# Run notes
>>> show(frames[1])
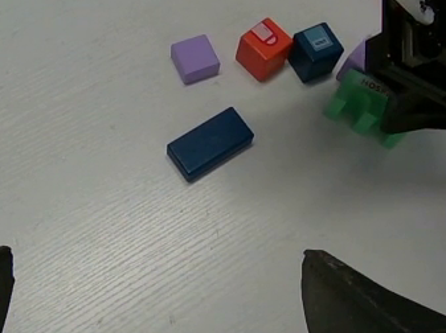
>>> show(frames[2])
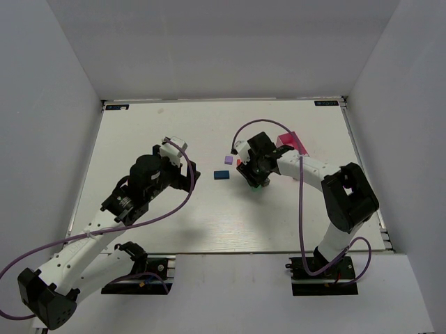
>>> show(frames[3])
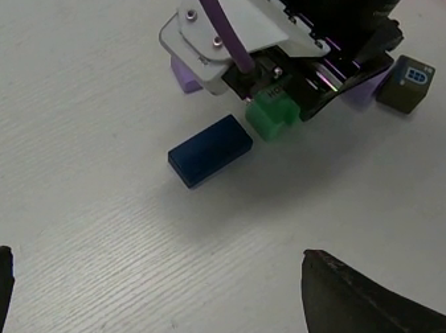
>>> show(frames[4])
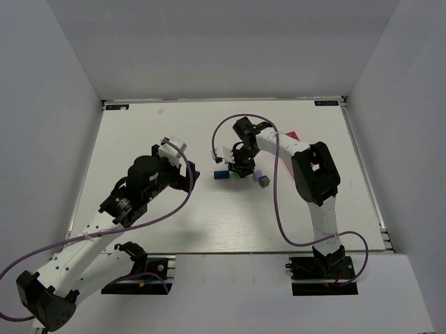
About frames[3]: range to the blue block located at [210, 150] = 0.390 m
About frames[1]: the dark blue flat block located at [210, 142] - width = 0.032 m
